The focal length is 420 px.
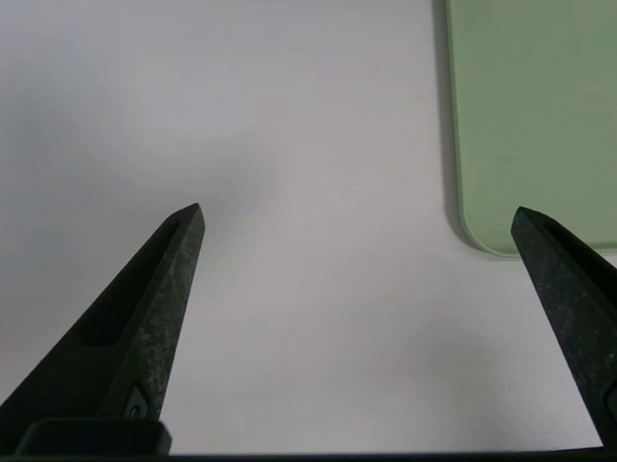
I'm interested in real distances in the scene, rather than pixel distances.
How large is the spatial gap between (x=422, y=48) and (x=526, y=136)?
0.102m

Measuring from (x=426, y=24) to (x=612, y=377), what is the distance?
29.5 centimetres

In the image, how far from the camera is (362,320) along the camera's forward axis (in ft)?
0.938

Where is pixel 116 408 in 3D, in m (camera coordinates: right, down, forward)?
(-0.032, 0.029, 0.069)

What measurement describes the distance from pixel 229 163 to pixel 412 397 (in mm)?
207

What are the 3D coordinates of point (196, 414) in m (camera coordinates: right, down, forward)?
(-0.073, 0.121, 0.276)

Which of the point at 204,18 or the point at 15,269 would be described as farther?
the point at 204,18

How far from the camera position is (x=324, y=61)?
0.301 meters

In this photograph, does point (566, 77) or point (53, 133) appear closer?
point (53, 133)

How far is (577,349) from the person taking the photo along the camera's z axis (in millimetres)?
90

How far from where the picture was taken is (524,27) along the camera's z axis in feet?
1.013

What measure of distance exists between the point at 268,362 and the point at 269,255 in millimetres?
73

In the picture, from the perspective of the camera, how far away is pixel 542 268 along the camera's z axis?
0.106 m

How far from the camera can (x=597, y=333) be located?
8.3 cm

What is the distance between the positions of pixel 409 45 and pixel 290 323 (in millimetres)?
220

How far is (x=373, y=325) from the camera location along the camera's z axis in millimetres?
286

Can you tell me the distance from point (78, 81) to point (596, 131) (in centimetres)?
37.9

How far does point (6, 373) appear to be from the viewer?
0.272 m

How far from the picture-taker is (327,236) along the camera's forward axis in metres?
0.290

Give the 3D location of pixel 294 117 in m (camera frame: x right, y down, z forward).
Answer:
(-0.009, -0.081, 0.296)
